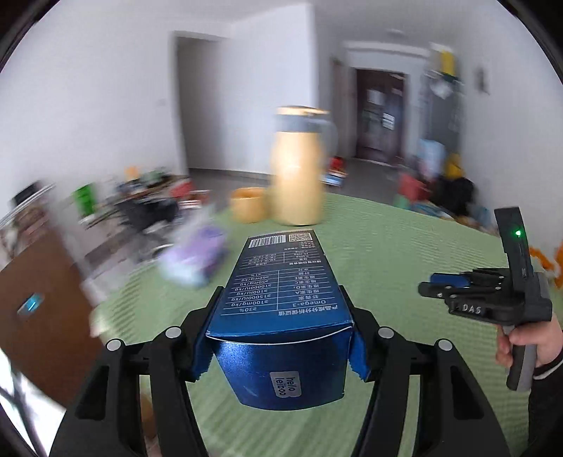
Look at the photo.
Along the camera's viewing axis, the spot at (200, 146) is 363.4 cm out.
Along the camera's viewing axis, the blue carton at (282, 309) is 8.8 cm out.
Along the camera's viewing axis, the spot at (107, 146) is 155.7 cm out.
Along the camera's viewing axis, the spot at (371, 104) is 372.9 cm out.
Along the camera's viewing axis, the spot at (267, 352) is 7.6 cm out.
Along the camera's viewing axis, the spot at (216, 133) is 333.8 cm out.
